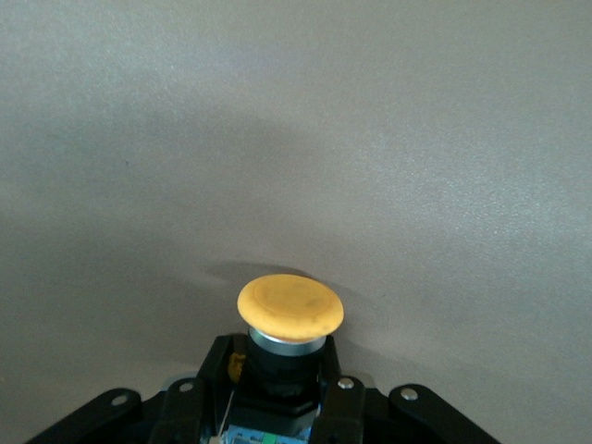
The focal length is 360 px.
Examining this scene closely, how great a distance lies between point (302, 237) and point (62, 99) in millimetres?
114

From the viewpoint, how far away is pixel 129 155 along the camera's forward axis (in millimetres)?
148

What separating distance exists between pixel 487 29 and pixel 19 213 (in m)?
0.208

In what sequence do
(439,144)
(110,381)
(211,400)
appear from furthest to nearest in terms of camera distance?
(110,381), (439,144), (211,400)

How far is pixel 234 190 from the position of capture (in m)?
0.150

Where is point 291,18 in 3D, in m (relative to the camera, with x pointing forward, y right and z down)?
(0.139, -0.003, -0.080)

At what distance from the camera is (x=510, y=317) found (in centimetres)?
15.4

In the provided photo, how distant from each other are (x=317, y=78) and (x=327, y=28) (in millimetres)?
19

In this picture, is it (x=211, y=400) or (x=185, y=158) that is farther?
(x=185, y=158)

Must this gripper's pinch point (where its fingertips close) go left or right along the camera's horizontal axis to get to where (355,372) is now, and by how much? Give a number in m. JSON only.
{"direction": "right", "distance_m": 0.037}

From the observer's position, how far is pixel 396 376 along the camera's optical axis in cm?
16.0

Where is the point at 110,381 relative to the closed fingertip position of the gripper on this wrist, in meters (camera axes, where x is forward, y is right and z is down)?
(0.002, -0.077, 0.014)

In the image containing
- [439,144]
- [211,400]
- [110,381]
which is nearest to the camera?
[211,400]

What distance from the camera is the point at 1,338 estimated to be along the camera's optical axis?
0.165 meters

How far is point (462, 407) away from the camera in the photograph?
16.0cm

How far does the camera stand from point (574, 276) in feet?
0.493

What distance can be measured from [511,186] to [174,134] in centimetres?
13.9

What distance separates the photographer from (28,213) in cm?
15.4

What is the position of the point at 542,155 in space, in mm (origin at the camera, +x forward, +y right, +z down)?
(143, 99, -27)

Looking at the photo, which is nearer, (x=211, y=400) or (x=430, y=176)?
(x=211, y=400)

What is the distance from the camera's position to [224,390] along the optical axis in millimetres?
136

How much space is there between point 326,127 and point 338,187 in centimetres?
2.5

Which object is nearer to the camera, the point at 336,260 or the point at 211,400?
the point at 211,400

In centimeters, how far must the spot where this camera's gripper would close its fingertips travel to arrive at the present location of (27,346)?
11.5

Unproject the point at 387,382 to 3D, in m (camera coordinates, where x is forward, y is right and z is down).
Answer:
(0.161, 0.040, 0.072)

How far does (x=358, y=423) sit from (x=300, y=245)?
76 mm

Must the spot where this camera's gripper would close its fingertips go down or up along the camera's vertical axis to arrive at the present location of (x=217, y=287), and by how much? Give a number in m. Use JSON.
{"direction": "up", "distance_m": 0.032}
